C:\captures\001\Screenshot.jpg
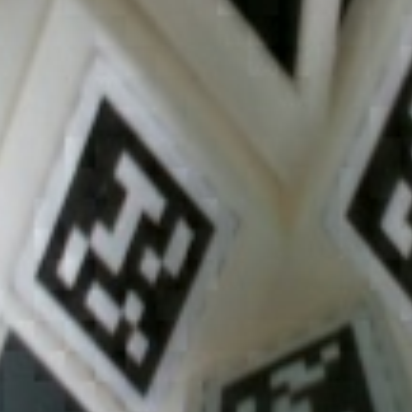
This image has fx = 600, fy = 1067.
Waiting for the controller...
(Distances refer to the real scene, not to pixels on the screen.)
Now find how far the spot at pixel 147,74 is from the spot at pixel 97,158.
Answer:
1.0 cm.
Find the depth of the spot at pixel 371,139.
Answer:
8.5 cm.
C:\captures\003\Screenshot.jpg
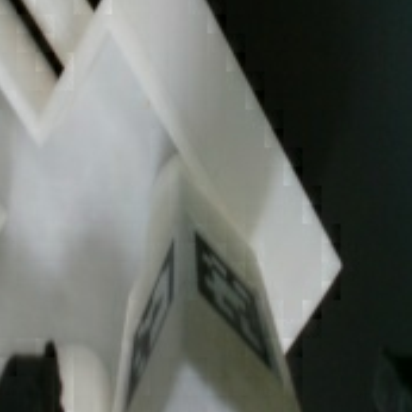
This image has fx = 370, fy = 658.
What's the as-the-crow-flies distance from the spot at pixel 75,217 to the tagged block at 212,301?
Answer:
10.0 cm.
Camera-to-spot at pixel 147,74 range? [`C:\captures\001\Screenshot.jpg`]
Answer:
8.7 cm.
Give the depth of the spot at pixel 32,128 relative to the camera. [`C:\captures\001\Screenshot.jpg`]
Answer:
8.8 cm.
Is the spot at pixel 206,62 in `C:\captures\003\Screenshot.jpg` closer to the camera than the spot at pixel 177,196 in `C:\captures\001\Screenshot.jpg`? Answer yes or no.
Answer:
No.
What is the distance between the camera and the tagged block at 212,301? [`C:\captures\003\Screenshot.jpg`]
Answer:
9.0 cm.
